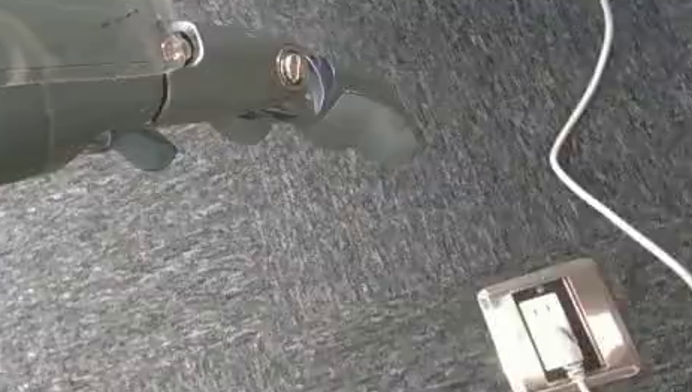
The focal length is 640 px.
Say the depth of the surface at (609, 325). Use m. 0.593m.
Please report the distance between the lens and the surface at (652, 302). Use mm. 601mm.
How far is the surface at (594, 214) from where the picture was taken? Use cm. 63.4cm.
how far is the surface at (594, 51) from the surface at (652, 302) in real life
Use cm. 25.4cm.
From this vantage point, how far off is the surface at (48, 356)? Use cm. 62.5cm.
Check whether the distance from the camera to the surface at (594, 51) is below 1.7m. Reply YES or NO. YES.
